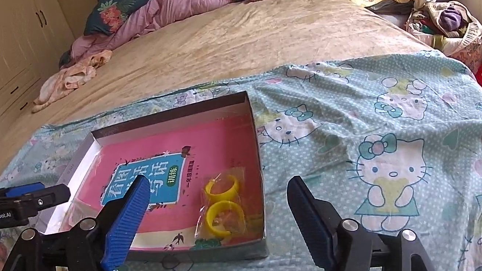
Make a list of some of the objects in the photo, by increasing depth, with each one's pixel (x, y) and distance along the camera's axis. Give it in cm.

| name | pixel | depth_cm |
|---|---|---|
| clear plastic packet | [222, 217] | 19.9 |
| yellow ring | [218, 207] | 20.3 |
| yellow ring | [230, 195] | 20.9 |
| pink blanket | [63, 82] | 91.6 |

